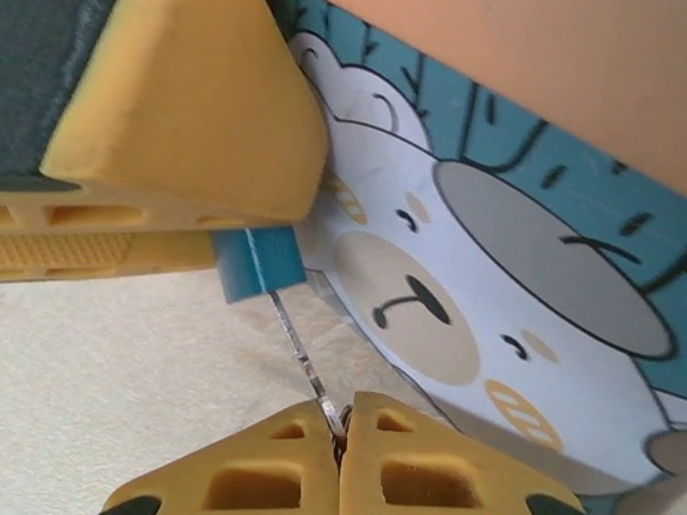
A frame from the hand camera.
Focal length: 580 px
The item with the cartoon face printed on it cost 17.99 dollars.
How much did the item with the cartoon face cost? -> 17.99 dollars
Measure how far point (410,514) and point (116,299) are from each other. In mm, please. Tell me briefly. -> Roughly 139 mm.
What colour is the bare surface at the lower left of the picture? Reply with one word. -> Beige
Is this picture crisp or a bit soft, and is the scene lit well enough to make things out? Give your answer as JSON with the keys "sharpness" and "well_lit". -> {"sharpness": "a bit soft", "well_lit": true}
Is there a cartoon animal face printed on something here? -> Yes, there is a white cartoon bear-like face.
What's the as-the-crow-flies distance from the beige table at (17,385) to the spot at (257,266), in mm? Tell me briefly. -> About 121 mm apart.
